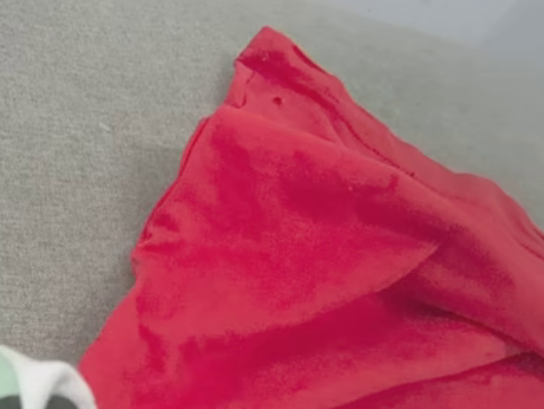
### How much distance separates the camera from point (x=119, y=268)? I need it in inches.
8.9 inches

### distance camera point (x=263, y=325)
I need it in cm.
21.9 centimetres

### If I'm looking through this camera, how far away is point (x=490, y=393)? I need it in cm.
27.5 centimetres

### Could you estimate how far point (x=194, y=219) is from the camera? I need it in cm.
23.7 centimetres

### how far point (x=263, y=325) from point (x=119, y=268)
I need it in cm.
5.0 centimetres

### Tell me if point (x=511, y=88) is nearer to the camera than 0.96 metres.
Yes

